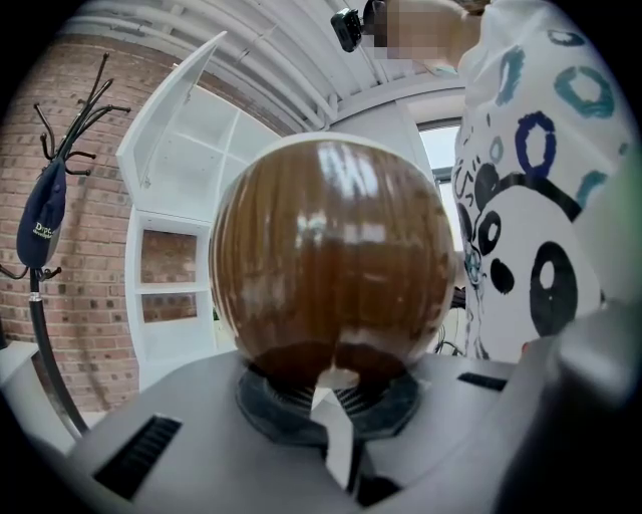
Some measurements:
- The spot at <195, 206> or the spot at <263, 142>: which one is farther away from the camera? Tell me briefly.
- The spot at <263, 142> is the farther one.
- Find the distance between the spot at <203, 242> and the camera. Tell me briefly.
- Approximately 21.5 inches.
- the depth at the spot at <261, 143>? Tell me briefly.
- Approximately 32.3 inches.
- How far away does the spot at <186, 287> sit from the point where this was shot? Tell me briefly.
- Estimated at 17.8 inches.
- Is the distance from the camera to the spot at <245, 138> smaller than the distance from the camera to the spot at <399, 140>?
- Yes
